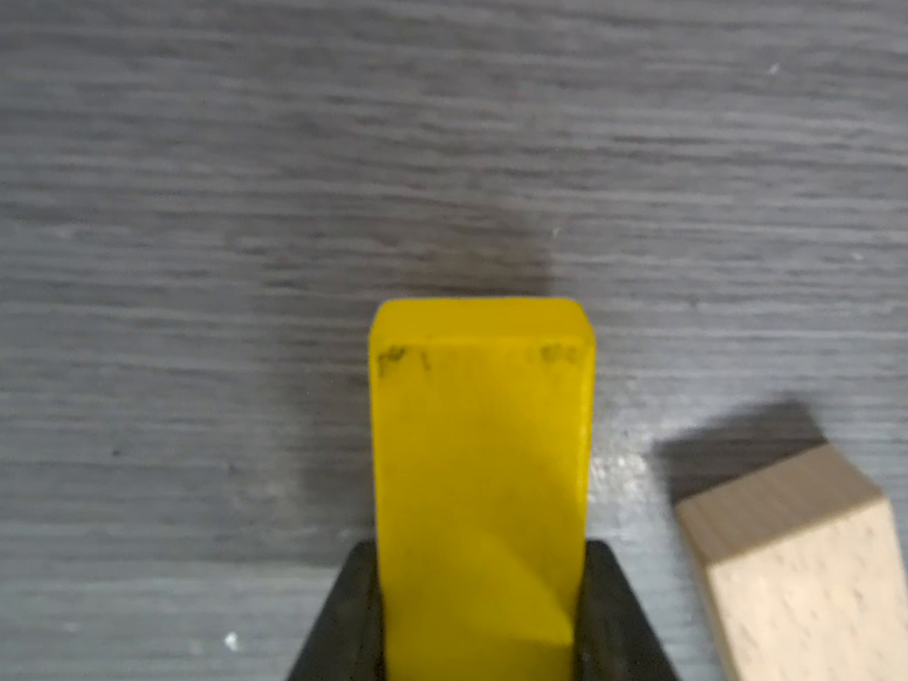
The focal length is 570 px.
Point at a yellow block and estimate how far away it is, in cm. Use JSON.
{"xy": [480, 369], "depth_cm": 7.2}
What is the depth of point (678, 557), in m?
0.099
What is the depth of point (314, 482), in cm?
9.2
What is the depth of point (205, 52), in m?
0.076
